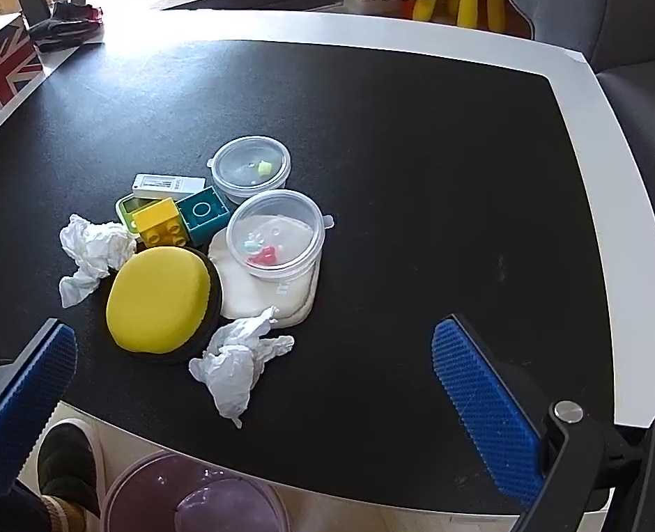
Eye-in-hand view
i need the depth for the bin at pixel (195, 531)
53.3 centimeters
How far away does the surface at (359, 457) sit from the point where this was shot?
22.2 centimeters
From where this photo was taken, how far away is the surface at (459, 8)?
116.6 centimeters
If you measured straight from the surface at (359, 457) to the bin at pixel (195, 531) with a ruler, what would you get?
47.5 centimeters
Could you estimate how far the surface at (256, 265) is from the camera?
24.6 centimeters
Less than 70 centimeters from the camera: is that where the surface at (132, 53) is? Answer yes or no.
yes
